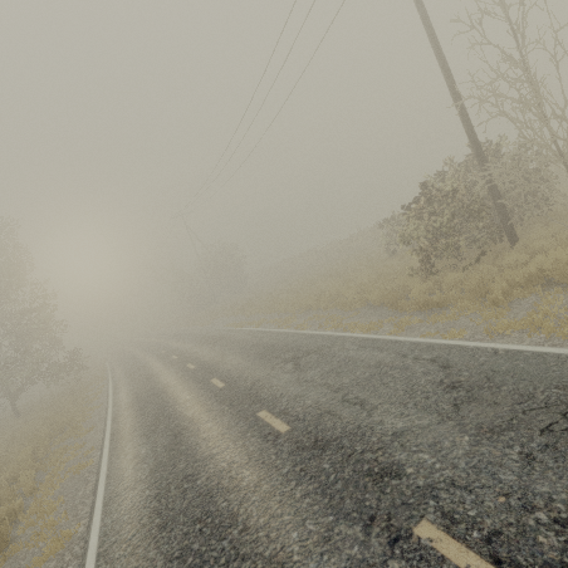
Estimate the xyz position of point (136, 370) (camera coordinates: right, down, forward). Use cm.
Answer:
(-895, 519, 2402)

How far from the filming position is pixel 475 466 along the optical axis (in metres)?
4.52

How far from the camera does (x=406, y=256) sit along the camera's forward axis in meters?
18.5

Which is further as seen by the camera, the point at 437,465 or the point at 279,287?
the point at 279,287

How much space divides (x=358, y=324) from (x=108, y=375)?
23.2 metres

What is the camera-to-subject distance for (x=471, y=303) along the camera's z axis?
10179 mm

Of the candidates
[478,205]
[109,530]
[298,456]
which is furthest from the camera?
[478,205]

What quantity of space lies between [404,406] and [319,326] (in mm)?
8381

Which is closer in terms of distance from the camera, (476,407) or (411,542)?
(411,542)

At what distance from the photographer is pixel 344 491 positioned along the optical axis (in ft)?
16.5

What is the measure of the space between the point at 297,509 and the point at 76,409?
1927 centimetres

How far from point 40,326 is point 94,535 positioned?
2279cm

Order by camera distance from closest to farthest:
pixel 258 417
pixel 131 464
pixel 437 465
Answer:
1. pixel 437 465
2. pixel 258 417
3. pixel 131 464

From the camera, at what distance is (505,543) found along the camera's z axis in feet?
11.6

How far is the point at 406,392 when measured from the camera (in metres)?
6.80

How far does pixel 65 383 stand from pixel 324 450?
31808mm

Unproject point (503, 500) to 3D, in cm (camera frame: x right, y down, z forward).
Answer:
(204, 203, 395)

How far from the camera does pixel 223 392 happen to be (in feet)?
37.1

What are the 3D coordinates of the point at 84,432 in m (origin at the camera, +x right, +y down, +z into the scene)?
(-7.59, 5.65, 15.11)

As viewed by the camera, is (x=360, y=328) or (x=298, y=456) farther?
(x=360, y=328)

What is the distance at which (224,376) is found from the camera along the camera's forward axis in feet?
42.7
